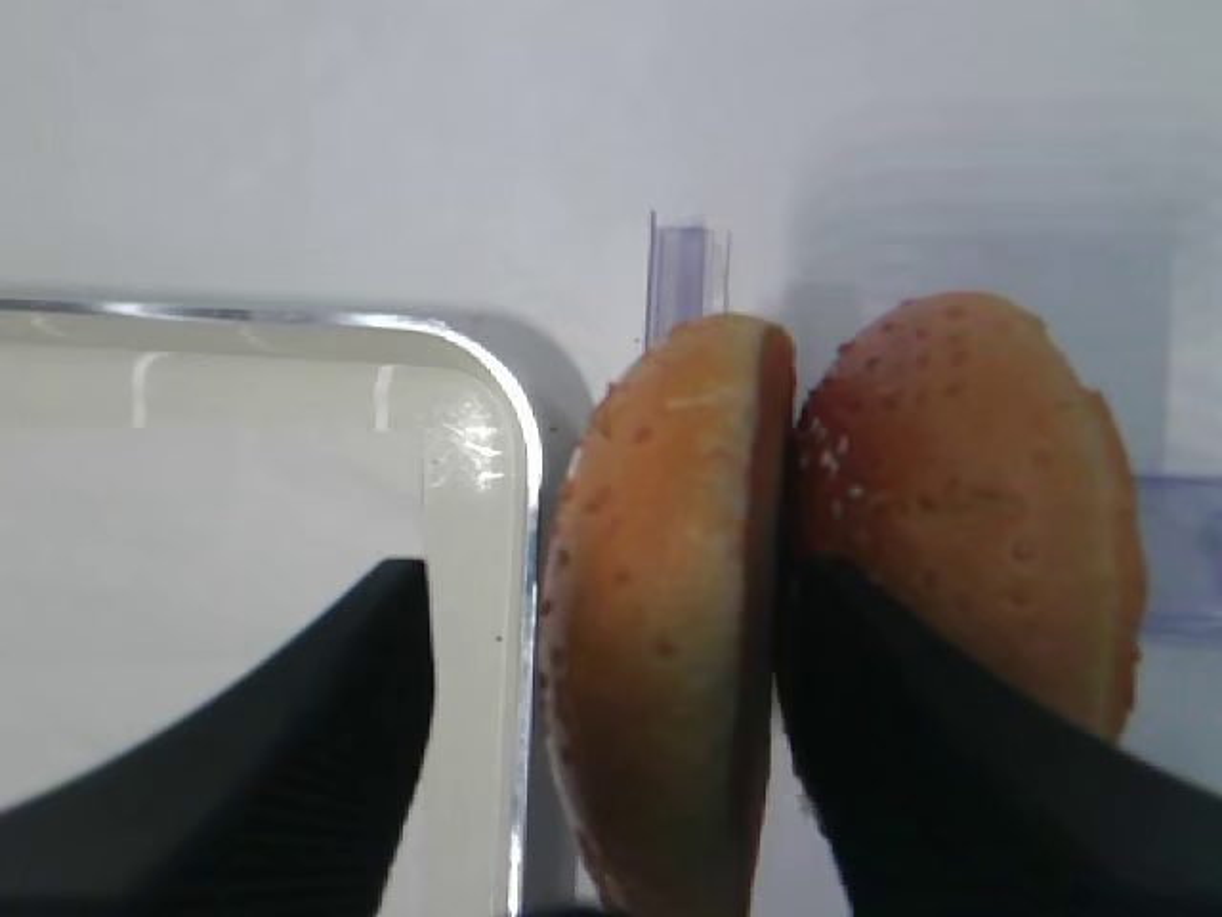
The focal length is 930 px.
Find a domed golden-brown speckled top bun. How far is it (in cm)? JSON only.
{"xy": [655, 673], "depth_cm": 9.7}
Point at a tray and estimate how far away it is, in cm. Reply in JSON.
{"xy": [214, 467], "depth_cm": 22.1}
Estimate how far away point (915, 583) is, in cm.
11.4
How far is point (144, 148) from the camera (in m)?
0.219
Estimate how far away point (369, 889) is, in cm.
9.6
